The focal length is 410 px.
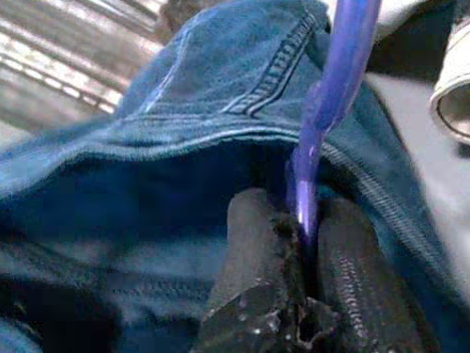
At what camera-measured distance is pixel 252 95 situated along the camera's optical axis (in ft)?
0.522

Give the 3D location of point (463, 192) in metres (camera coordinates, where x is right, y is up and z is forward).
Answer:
(0.102, -0.007, 0.172)

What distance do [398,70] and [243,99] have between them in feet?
0.477

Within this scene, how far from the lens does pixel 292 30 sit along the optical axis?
22.8cm

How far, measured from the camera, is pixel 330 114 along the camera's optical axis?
6.8 cm

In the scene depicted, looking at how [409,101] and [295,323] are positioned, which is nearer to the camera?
[295,323]

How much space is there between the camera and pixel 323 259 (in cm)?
7.1

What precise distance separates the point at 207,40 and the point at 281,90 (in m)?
0.061

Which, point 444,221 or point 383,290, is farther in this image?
point 444,221

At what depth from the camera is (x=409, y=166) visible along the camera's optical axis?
0.201 m

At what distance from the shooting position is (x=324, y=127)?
0.071 meters

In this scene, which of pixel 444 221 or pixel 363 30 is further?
pixel 444 221

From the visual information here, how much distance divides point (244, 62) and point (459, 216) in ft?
0.397

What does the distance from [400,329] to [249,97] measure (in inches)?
4.53

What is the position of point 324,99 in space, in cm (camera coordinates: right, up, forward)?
(1.5, 1.3, 6.7)

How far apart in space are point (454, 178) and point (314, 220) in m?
0.132

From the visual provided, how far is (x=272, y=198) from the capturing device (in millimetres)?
83

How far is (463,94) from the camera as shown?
0.509 ft

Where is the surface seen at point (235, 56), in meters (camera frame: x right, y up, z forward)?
(0.001, 0.059, 0.197)

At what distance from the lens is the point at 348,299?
0.202 feet
